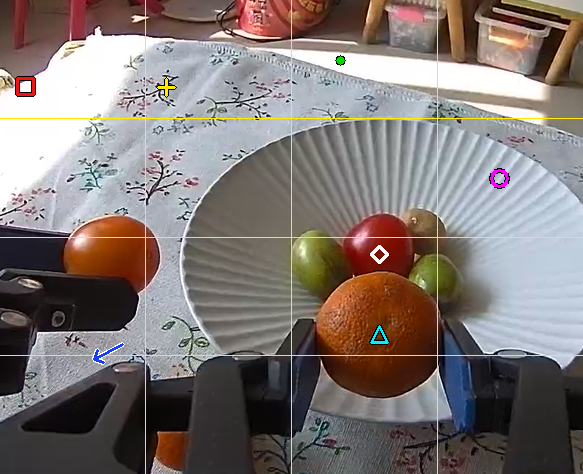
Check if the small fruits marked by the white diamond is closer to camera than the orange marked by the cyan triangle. No
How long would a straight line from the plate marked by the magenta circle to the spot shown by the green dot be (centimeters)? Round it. About 96 cm
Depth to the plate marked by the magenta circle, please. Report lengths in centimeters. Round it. About 30 cm
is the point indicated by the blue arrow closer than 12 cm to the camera No
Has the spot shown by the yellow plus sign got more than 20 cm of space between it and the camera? Yes
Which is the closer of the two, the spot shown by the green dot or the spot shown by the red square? The spot shown by the red square
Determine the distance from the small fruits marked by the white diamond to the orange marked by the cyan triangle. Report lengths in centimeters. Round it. About 15 cm
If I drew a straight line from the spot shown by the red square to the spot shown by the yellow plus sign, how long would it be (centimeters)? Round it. About 15 cm
